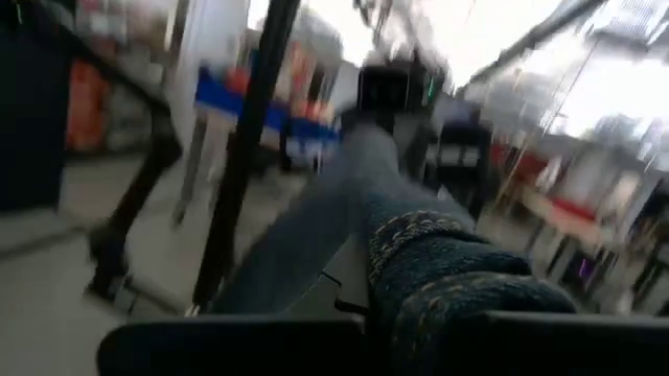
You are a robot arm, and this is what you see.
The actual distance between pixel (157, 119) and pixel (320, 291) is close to 32.3 inches.
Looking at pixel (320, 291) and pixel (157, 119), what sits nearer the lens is pixel (320, 291).
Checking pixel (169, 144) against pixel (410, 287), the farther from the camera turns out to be pixel (169, 144).
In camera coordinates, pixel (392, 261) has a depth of 3.2 inches.
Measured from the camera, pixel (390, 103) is 12.9 inches away.
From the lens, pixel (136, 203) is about 30.2 inches away.
